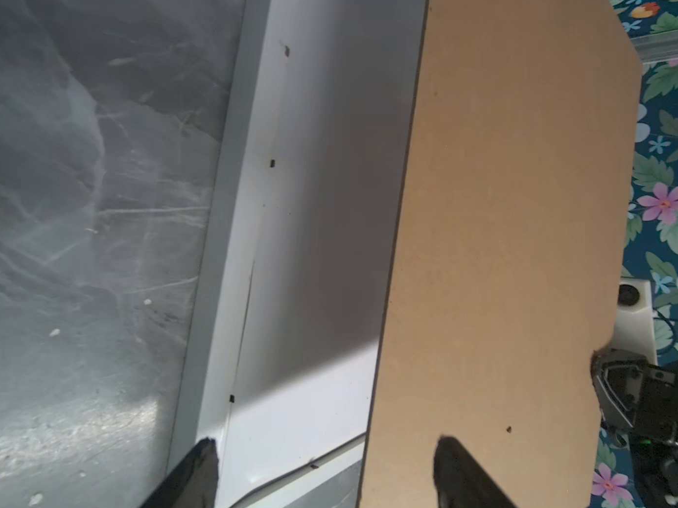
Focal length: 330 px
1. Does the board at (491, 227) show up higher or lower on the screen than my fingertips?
higher
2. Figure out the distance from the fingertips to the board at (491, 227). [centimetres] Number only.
14.8
